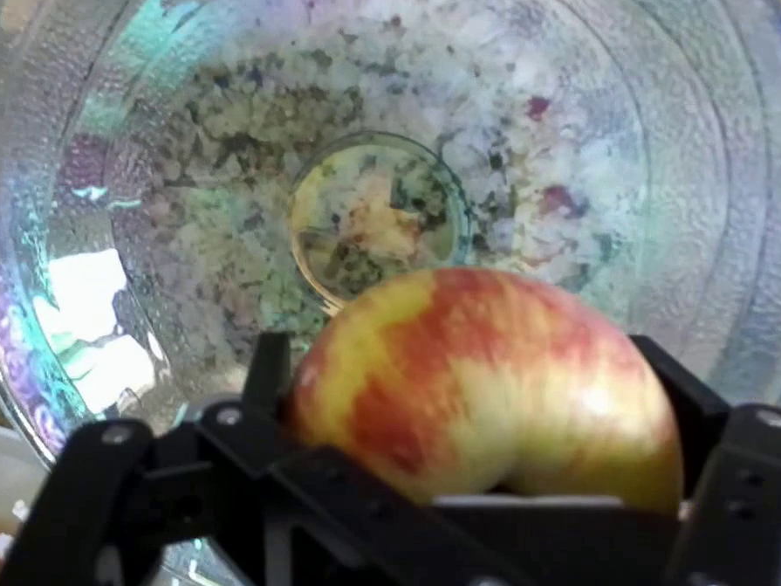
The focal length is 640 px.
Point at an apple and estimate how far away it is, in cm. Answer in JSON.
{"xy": [475, 386], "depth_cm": 11.2}
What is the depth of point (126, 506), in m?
0.10
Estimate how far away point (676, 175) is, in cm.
22.3
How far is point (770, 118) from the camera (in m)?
0.18
